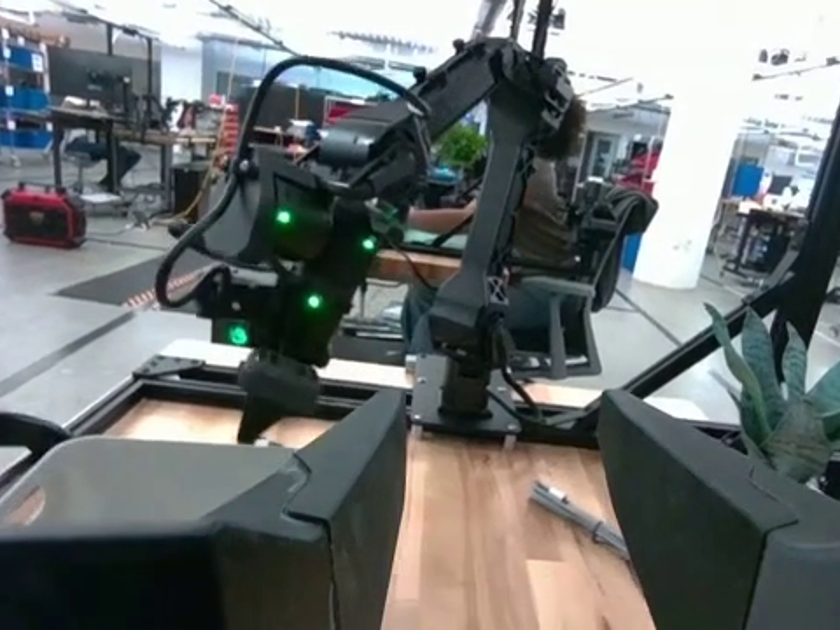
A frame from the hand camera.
**If you kept only the pixel columns with index above width / 2, would the part of the grey bin at (x=109, y=480) still be visible?**
No.

**Nudging the teal plant at (x=805, y=422) sideways with fingers on its left side in the camera's view: toward the gripper or away from the gripper?**
Away from the gripper.

